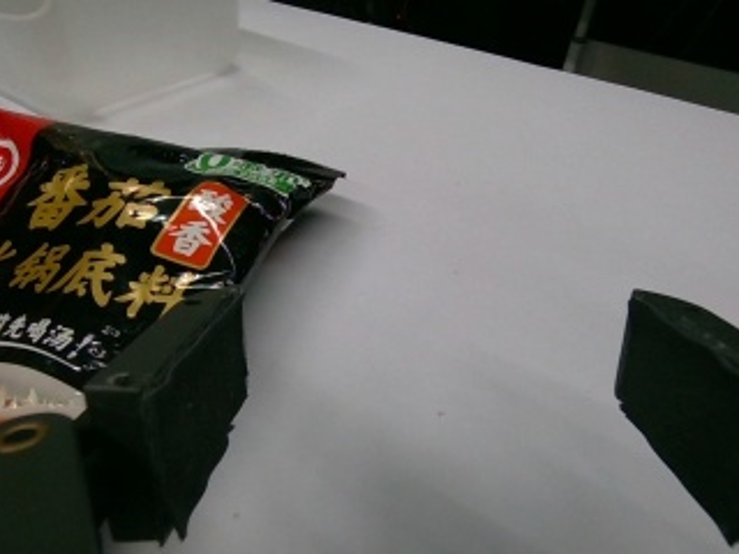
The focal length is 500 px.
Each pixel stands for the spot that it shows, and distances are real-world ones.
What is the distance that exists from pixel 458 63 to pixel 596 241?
0.686 feet

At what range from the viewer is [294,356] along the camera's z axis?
0.158m

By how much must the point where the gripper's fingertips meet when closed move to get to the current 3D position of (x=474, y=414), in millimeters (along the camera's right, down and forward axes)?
(19, 34, 34)

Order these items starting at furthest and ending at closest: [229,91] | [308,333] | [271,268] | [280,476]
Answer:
[229,91]
[271,268]
[308,333]
[280,476]

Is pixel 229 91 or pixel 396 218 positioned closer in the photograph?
pixel 396 218

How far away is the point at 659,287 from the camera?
0.191m

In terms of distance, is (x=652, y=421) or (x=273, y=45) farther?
(x=273, y=45)

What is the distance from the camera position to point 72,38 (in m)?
0.236

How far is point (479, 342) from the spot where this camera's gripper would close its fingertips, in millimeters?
62

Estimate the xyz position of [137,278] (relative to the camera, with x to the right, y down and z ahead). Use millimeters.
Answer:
(-63, 0, 139)

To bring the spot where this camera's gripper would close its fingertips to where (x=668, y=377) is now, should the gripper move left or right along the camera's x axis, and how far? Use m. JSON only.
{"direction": "right", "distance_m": 0.038}

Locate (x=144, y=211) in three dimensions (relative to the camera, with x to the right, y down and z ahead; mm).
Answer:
(-67, -20, 151)

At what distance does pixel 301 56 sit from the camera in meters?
0.357

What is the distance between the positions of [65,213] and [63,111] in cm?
13.9

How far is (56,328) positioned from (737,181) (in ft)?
1.017

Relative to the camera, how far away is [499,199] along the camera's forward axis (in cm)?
23.2

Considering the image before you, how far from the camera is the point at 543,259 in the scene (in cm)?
20.1

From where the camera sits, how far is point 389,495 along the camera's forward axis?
127 millimetres

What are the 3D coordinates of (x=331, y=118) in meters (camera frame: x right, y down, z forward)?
(-0.021, -0.090, 0.286)

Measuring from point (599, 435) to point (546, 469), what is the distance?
0.021 meters

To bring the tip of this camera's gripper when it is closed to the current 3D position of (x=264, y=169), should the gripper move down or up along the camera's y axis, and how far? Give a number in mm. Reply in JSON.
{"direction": "up", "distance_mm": 44}

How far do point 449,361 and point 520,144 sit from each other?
165 millimetres

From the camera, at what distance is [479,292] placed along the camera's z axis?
185mm

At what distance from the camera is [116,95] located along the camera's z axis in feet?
0.894

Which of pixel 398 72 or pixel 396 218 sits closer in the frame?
pixel 396 218

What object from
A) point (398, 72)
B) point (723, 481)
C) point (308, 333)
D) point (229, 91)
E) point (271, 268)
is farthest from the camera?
point (398, 72)

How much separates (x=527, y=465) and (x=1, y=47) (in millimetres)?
288
